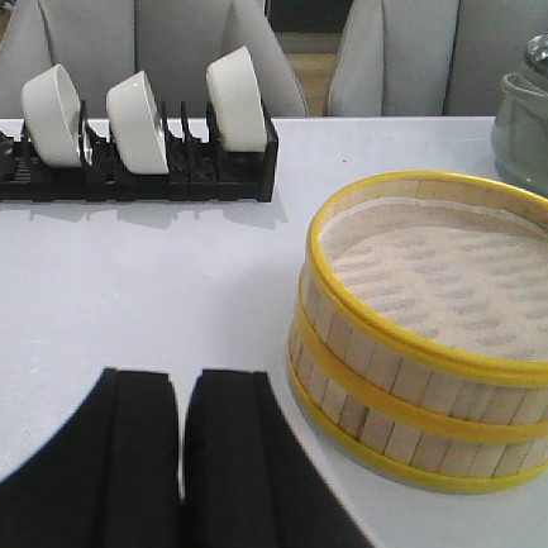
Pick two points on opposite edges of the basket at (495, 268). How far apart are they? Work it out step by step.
Actual size ≈ 25.0 cm
Edges: (437, 172), (437, 489)
Apparent size = 489 - 172 = 317 px
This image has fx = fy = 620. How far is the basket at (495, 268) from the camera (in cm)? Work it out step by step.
Depth = focal length * actual size / apparent size = 620 * 25.0 / 317 = 48.9 cm
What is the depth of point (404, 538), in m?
0.408
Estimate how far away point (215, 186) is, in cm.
71.9
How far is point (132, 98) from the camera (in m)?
0.673
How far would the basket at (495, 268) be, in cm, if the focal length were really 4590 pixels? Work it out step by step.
Depth = focal length * actual size / apparent size = 4590 * 25.0 / 317 = 362.0 cm
